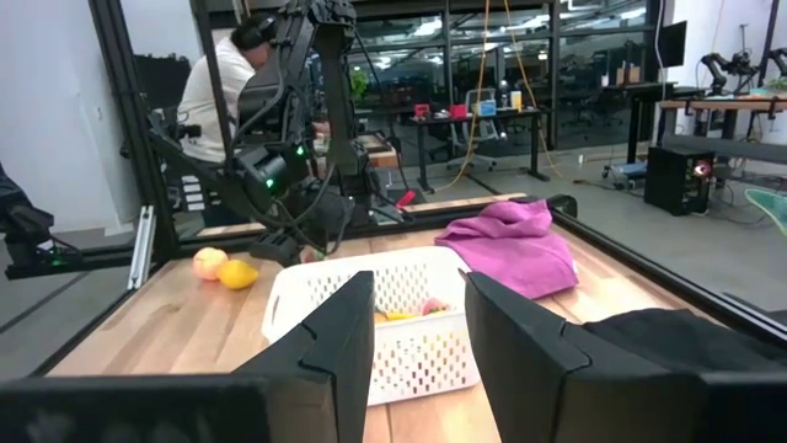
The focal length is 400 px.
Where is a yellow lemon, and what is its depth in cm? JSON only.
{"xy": [236, 275], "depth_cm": 58.8}
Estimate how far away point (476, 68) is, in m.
3.951
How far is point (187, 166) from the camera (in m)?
0.720
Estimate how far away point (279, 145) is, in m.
0.487
